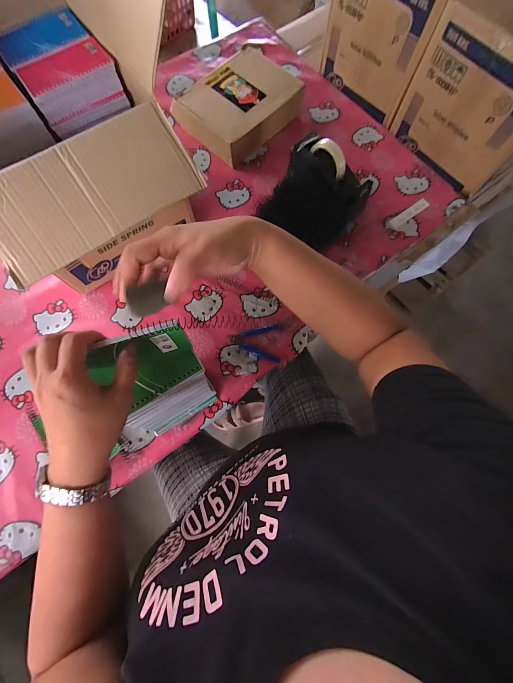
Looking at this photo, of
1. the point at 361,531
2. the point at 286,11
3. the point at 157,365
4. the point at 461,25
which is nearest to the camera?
the point at 361,531

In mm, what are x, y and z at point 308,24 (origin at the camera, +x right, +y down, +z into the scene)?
(158, -958, 848)

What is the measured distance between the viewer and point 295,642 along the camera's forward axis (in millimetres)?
176

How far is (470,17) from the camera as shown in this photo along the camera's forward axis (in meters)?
0.51

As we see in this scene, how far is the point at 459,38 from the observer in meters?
0.53

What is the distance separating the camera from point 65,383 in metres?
0.24

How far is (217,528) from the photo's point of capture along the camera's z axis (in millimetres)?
284

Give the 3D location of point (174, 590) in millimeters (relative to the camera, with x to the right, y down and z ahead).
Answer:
(-71, 214, 243)

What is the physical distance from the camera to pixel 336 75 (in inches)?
30.39

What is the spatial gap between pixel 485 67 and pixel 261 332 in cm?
65.3

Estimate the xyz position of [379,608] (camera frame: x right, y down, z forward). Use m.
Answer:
(0.071, 0.153, 0.161)

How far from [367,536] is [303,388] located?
17.37 inches

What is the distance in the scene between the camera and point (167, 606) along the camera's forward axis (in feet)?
0.77

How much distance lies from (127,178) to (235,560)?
47.1cm

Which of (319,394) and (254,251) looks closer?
(254,251)

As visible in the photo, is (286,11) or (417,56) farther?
(286,11)

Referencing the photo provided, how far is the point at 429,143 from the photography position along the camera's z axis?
68.4cm

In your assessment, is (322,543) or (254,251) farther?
(254,251)

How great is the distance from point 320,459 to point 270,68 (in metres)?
0.91

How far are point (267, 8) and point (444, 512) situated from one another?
1.97m

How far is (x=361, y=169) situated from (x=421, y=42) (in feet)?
0.78

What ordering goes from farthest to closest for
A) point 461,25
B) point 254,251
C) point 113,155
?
point 461,25, point 113,155, point 254,251

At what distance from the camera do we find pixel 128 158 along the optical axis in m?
0.39
